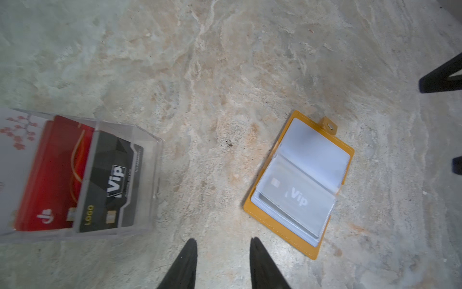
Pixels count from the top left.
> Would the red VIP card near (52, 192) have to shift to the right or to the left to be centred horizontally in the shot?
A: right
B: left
A
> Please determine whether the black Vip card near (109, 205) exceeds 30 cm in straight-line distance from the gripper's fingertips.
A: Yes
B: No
B
